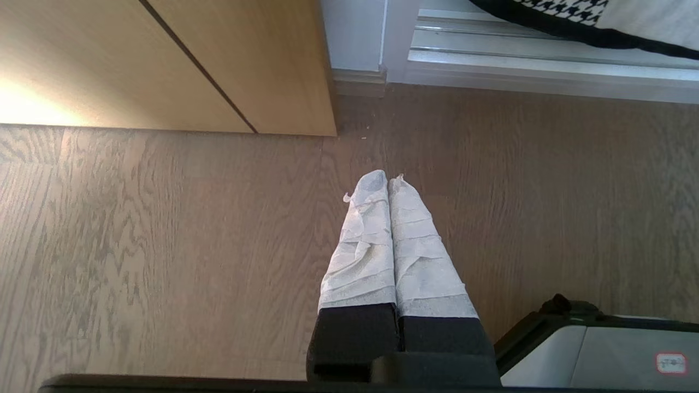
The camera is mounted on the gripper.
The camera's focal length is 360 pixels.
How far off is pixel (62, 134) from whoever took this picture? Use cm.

70.5 centimeters, roughly.

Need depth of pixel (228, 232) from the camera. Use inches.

Pixel (228, 232) sits about 26.7 inches away.

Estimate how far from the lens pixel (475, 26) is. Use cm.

Pixel (475, 26) sits about 65.9 centimeters away.

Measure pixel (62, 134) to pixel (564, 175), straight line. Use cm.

Just about 99.7 centimeters.

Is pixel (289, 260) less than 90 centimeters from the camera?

yes

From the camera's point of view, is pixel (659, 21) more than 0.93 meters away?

no

